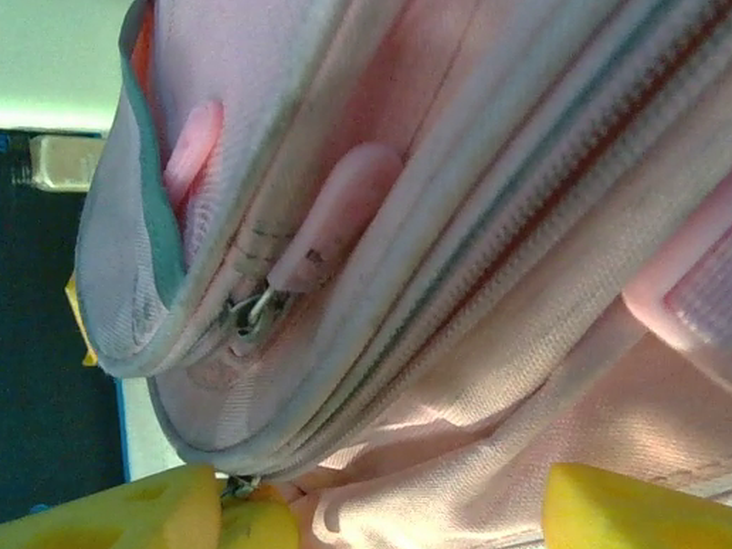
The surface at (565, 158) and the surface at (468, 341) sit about 0.03 meters from each other.
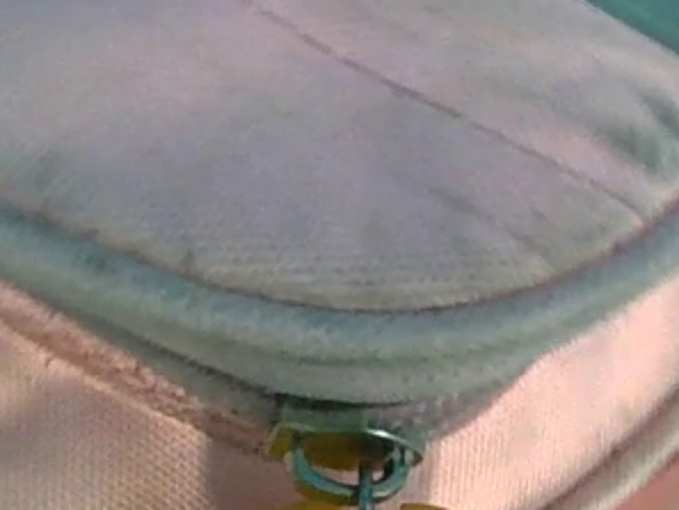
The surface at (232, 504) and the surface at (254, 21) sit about 0.05 meters from each other.
